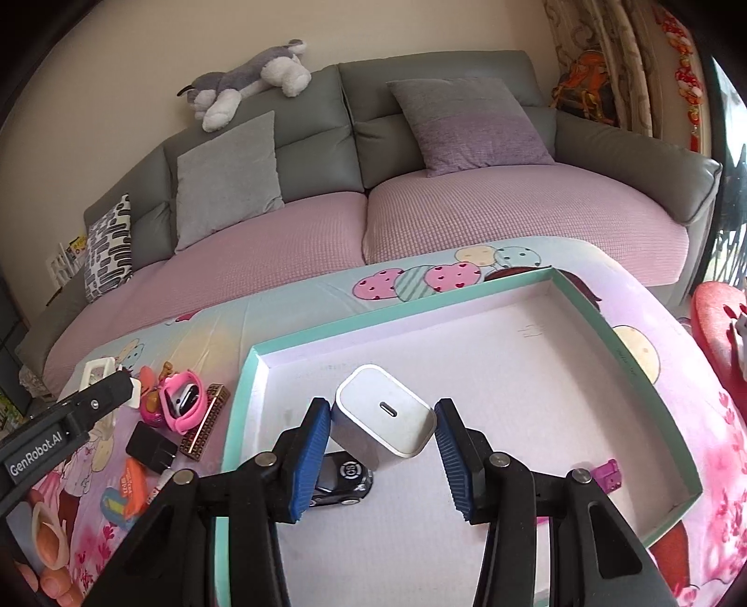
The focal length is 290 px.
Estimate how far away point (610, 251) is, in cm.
37.5
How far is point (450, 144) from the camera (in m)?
0.63
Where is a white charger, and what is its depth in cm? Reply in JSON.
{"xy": [383, 416], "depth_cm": 10.3}
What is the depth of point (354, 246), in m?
0.51
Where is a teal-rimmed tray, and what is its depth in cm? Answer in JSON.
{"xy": [621, 348], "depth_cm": 15.3}
